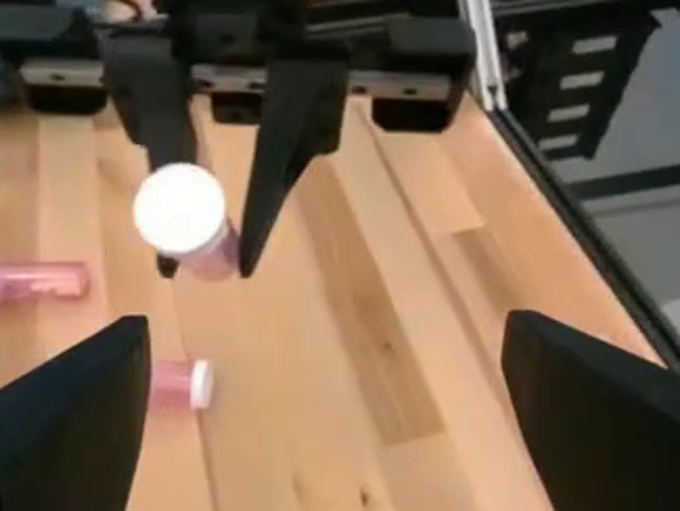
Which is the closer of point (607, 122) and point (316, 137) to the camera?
point (316, 137)

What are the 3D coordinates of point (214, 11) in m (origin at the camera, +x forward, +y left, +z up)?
(0.245, 0.047, 0.091)

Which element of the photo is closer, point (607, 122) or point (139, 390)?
point (139, 390)

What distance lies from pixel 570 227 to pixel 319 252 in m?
0.179

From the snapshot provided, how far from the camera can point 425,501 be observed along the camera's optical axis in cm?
35.9

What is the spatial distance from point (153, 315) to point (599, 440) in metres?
0.366

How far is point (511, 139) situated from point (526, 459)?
0.271 m

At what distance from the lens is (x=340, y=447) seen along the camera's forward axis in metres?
0.375

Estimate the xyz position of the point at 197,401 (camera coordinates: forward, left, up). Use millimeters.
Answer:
(370, 79, -80)

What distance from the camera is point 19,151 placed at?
50.8cm

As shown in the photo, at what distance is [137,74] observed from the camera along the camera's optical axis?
9.19 inches

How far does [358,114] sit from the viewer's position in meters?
0.566

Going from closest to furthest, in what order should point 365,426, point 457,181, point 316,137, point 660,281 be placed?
point 316,137, point 365,426, point 457,181, point 660,281

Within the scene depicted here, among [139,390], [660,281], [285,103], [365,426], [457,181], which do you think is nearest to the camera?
[139,390]

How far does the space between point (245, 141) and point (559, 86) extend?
1.199 feet

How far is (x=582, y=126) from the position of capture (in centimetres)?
77.5

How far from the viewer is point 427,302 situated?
0.443 metres

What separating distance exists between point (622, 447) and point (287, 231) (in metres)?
0.400

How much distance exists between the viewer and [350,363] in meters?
0.409

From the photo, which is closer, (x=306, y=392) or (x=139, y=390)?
(x=139, y=390)

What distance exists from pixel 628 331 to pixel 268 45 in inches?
12.02

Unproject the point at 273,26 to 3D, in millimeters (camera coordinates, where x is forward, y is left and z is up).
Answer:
(249, 25, 86)

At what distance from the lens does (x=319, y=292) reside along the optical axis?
442mm
